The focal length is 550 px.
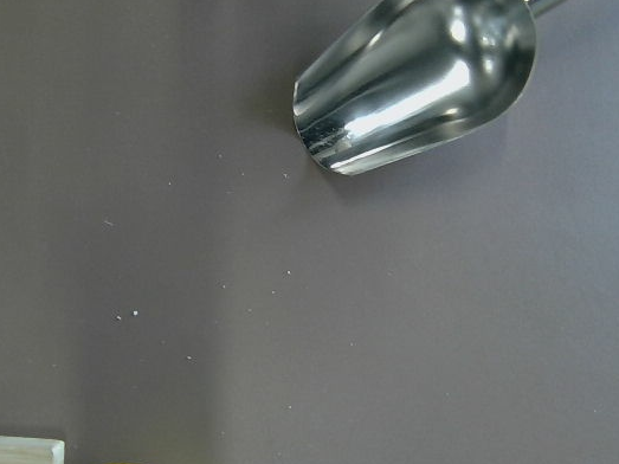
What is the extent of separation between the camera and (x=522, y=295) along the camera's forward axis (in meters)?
0.362

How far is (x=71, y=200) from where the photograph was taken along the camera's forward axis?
35.2cm

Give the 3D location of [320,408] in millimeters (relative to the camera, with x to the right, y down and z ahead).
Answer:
(7, 115, 355)

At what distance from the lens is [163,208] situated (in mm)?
354

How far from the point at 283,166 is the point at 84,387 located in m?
0.193

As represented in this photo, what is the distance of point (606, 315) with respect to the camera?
36.4cm

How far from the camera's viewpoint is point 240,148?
0.357 meters

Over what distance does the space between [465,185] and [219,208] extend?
0.162 m

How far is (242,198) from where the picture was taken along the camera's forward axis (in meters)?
0.356

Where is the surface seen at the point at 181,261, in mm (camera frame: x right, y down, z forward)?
(-83, 19, 354)

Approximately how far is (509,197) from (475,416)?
14.5 cm

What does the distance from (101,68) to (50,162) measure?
0.230 feet

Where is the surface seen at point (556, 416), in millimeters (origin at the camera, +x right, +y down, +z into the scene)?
(162, 121, 361)

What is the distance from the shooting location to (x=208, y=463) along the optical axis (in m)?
0.352

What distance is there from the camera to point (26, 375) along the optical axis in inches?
13.70

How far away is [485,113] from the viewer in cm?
33.3

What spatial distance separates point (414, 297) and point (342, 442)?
0.105 metres
